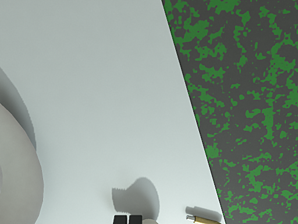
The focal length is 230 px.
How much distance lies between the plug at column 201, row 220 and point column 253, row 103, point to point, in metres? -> 0.16
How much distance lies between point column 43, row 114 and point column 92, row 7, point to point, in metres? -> 0.12
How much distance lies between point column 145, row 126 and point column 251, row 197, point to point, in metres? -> 0.17
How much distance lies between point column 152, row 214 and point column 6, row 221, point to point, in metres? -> 0.18
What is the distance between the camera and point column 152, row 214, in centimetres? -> 30
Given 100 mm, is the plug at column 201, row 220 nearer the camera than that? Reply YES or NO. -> NO.
